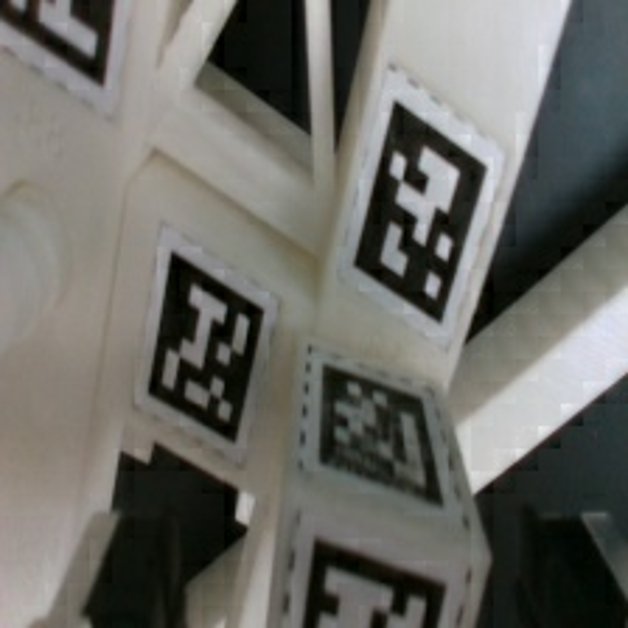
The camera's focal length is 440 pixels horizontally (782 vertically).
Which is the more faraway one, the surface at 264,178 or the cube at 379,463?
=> the surface at 264,178
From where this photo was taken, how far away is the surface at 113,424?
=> around 99 mm
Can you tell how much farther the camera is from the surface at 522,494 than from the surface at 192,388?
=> around 123 mm
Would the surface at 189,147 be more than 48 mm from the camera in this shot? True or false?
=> true
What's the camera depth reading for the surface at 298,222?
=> around 98 mm
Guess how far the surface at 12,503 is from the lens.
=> around 101 mm
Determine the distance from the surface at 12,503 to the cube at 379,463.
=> around 85 mm
